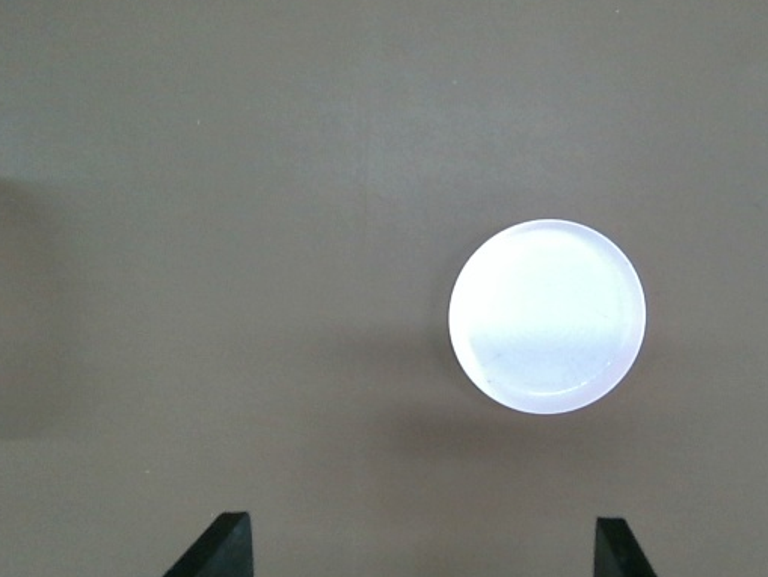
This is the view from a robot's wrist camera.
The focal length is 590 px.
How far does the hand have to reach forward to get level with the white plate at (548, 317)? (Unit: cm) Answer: Roughly 40.0 centimetres ahead of the tips.
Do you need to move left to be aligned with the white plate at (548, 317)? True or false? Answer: false
